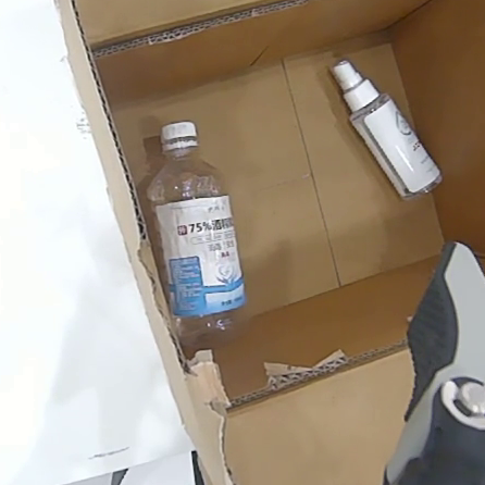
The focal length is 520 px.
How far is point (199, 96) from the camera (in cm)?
47.0
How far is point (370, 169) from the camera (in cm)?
49.1
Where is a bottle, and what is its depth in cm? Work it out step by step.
Pixel: (387, 133)
Opposite edges: (339, 61), (426, 192)
Apparent size = sqrt((426 - 339)**2 + (192 - 61)**2) = 157 px
True size ~ 14.1 cm
Distance = focal length * true size / apparent size = 520 * 14.1 / 157 = 46.7 cm
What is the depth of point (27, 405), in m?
0.462
